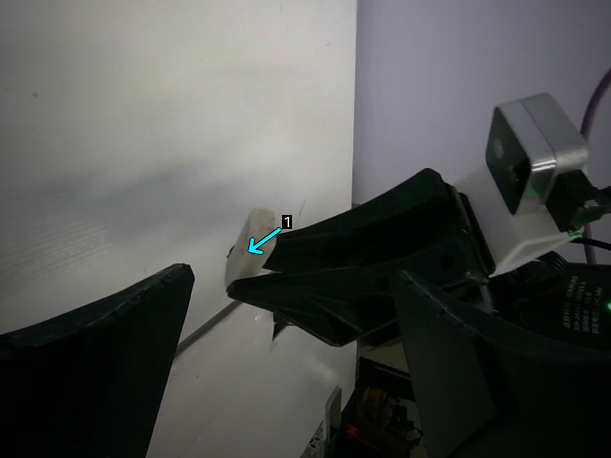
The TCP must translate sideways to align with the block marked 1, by 1 inch to the left.
